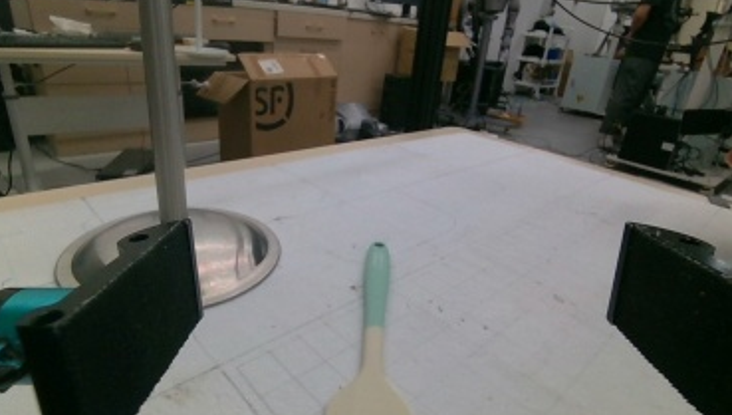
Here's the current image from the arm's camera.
the spot at pixel (30, 165) farther than the spatula @ (367, 372) by:
142 cm
camera distance difference the spot at pixel (439, 58) vs the spot at pixel (120, 366):
146 cm
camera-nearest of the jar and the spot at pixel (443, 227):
No jar in view
